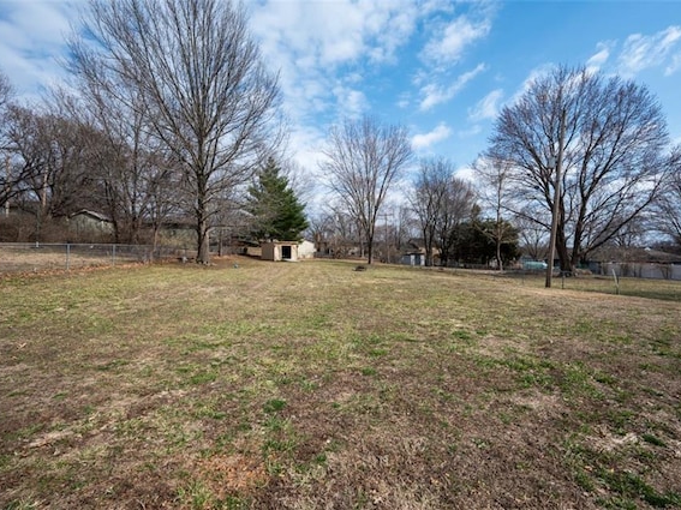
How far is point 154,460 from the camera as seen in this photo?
2.26 m

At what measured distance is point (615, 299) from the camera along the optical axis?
10085 mm

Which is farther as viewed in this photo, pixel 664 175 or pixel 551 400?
pixel 664 175

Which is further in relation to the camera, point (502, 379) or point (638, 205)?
point (638, 205)

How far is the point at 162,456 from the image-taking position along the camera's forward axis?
2300 millimetres

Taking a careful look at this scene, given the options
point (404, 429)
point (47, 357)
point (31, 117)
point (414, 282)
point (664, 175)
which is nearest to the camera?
point (404, 429)

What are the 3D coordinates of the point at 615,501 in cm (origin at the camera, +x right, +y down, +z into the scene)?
(162, 145, 186)

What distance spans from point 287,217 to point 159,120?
19657 mm

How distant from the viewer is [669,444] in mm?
2390

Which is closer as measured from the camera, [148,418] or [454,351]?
[148,418]

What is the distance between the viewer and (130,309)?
7100mm

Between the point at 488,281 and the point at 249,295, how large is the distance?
498 inches

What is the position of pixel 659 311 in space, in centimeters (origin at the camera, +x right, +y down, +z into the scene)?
(786, 139, 773)

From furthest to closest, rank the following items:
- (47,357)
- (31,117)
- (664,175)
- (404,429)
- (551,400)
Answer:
(31,117) > (664,175) > (47,357) > (551,400) > (404,429)

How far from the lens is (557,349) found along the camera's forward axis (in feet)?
15.2

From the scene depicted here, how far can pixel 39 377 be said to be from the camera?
365 centimetres

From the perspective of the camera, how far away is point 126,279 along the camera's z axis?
38.3 ft

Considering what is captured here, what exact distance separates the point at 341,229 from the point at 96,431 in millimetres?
53349

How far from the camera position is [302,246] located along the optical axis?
4205 centimetres

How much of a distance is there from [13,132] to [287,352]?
28819 mm

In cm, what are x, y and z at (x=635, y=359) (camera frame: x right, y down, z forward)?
(394, 139, 420)

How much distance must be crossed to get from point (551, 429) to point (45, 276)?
14.1 meters

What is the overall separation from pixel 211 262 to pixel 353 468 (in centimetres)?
2106
